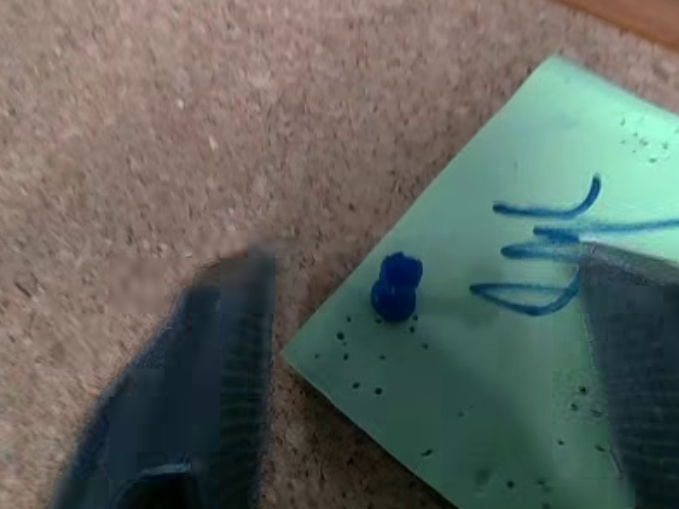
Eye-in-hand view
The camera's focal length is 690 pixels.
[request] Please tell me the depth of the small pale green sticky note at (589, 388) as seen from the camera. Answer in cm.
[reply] 10.3 cm
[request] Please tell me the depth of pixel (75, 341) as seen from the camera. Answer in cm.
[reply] 11.0 cm
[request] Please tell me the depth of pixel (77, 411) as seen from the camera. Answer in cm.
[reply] 10.5 cm
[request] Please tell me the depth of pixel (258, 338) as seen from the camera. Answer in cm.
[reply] 9.1 cm
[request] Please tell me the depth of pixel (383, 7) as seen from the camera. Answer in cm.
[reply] 14.1 cm
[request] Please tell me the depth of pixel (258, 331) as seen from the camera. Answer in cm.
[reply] 9.1 cm
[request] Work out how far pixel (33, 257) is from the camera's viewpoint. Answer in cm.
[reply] 11.8 cm
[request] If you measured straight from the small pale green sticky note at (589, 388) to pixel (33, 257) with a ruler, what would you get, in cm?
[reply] 9.4 cm
